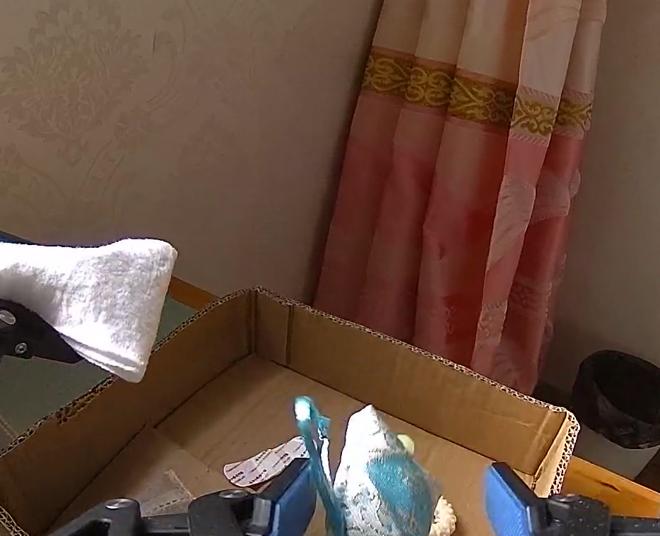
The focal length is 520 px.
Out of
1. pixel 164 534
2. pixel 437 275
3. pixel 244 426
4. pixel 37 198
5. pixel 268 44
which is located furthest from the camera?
pixel 437 275

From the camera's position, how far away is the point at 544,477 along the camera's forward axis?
28.9cm

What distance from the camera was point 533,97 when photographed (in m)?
0.67

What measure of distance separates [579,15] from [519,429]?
0.62m

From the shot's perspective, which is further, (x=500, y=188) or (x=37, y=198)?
(x=500, y=188)

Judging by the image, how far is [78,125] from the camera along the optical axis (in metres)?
0.41

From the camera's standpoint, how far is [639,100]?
2.868 feet

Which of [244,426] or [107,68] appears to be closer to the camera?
[244,426]

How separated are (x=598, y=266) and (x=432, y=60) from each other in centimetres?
61.1

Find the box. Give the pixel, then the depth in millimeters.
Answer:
[420, 379], 346 millimeters

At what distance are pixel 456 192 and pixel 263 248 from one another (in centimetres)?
28.2

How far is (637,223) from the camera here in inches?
37.31

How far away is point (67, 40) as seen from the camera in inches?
14.45

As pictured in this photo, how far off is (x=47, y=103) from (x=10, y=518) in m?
0.32

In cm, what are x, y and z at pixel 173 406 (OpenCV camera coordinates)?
(-11.2, 9.3, 34.9)

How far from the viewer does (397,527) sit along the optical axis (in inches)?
4.48

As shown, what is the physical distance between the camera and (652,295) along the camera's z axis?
96.9 cm

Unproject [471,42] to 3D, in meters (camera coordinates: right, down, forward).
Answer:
(0.180, -0.313, 0.653)
